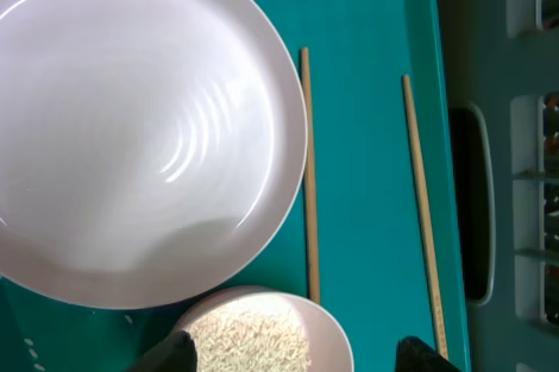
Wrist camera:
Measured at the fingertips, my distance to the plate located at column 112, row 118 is 17.1 cm.
